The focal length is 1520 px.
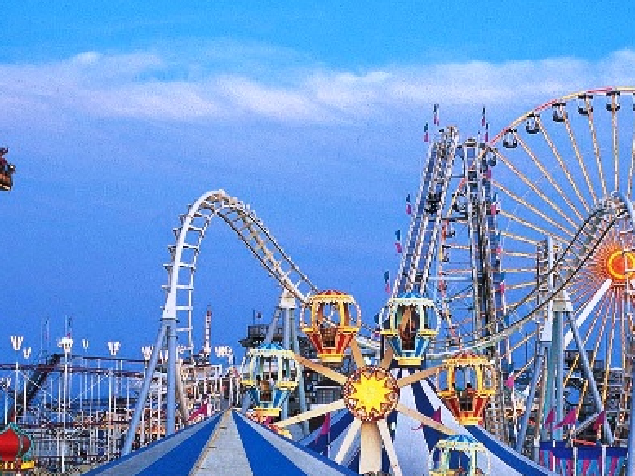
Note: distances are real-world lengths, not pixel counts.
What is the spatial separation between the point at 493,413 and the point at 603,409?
678 centimetres

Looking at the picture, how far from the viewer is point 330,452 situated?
28.9 m

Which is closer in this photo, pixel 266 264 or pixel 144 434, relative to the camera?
pixel 266 264

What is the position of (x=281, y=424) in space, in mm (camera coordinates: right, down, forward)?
(-687, 3574, 29049)

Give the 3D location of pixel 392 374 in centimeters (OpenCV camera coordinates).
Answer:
(151, 274, 3056)

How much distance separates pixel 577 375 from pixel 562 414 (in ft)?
66.9

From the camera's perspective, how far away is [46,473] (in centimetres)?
1909

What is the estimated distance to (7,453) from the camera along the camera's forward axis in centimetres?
3561

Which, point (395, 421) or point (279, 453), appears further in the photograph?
point (395, 421)

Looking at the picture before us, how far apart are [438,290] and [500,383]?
4.10 meters

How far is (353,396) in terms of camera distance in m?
28.7

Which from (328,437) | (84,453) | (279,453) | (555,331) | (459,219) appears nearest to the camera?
(279,453)

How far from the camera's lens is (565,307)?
3591 cm

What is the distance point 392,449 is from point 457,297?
13329 millimetres

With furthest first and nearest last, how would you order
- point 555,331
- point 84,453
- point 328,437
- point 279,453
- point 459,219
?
point 84,453
point 459,219
point 555,331
point 328,437
point 279,453

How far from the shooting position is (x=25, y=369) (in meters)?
55.0

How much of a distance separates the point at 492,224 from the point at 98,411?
29.1 meters

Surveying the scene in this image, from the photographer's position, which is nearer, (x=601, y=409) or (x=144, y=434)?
(x=601, y=409)

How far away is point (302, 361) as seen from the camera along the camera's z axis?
28.7 meters

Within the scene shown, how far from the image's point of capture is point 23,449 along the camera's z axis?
3614cm

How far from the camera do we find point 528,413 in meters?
37.2

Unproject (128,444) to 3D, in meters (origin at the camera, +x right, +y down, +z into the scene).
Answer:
(-3.47, 3.79, 27.91)

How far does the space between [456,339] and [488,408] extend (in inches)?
177
